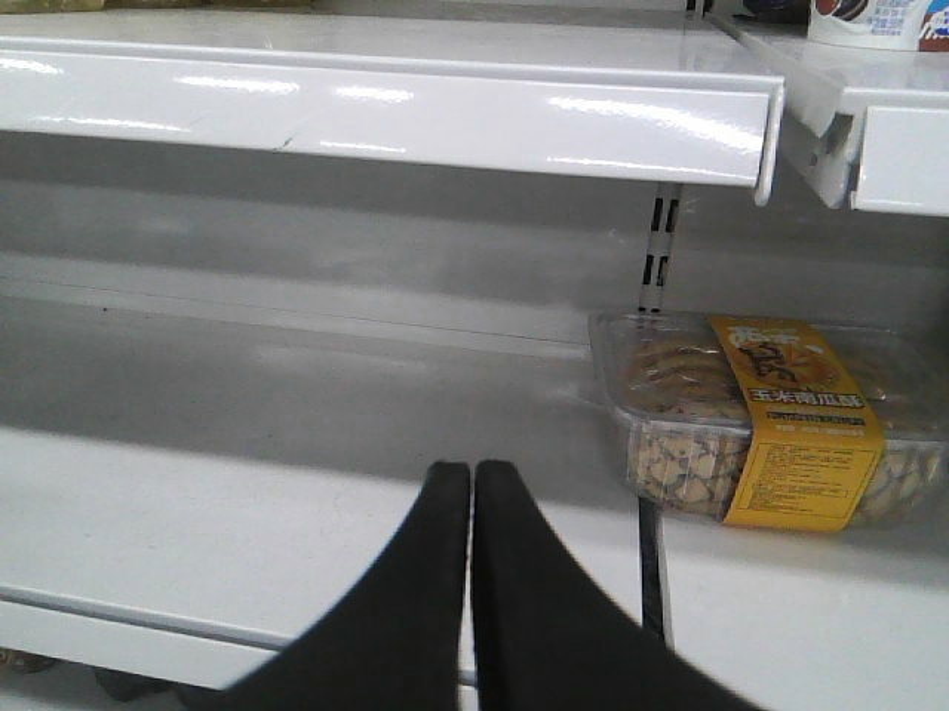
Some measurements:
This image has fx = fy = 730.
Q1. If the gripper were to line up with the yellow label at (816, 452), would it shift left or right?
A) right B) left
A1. A)

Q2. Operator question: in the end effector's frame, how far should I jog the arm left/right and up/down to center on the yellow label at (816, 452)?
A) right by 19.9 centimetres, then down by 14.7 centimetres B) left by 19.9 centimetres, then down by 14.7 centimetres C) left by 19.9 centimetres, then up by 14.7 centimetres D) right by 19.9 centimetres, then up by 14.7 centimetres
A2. A)

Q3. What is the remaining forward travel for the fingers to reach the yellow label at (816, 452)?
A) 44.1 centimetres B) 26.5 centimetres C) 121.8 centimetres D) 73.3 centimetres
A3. B)

